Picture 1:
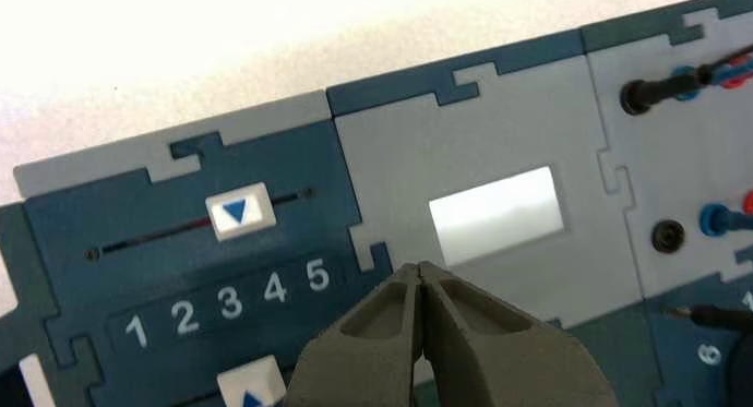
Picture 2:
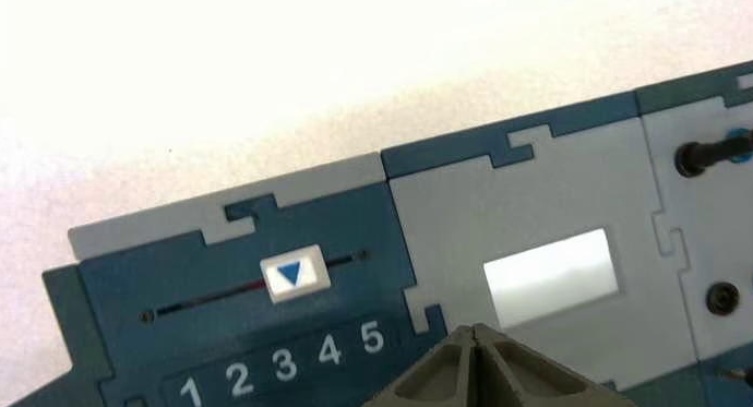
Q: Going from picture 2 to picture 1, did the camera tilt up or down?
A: Down.
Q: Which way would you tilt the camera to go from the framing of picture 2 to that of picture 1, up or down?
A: Down.
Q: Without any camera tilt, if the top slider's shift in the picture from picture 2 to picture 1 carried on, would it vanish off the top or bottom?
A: Top.
